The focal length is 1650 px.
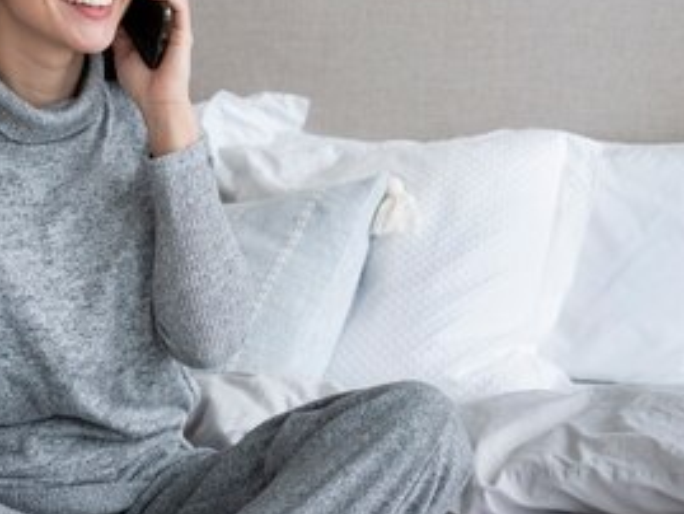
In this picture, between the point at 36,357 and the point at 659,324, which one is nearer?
the point at 36,357

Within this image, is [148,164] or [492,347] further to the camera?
[492,347]

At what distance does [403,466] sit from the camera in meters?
1.50

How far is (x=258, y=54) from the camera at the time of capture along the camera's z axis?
2.53 meters

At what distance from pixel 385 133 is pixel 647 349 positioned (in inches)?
21.1

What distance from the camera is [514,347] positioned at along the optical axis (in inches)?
84.4

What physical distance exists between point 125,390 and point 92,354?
6 cm

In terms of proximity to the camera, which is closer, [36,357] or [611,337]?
[36,357]

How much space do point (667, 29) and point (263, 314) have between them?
80cm

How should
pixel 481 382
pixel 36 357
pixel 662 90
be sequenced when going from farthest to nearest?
pixel 662 90 > pixel 481 382 > pixel 36 357

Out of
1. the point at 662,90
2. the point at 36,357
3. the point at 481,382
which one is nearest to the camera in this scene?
the point at 36,357

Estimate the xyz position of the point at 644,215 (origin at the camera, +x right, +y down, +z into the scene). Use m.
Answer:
(0.40, -0.06, 2.27)

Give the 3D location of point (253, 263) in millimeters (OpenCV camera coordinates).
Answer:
(-111, 8, 2055)

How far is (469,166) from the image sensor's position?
2.22 m

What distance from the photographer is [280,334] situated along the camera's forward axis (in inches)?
79.3

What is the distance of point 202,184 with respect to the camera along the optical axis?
1594mm

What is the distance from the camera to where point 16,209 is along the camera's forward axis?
5.18 ft

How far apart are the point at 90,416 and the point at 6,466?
0.09 m

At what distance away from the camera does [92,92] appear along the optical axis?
1.64 m

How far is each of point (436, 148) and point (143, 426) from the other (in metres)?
0.81

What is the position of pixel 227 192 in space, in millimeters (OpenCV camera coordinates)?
(-157, -89, 2271)

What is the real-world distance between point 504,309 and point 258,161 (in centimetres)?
40

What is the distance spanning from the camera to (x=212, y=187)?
1609 millimetres
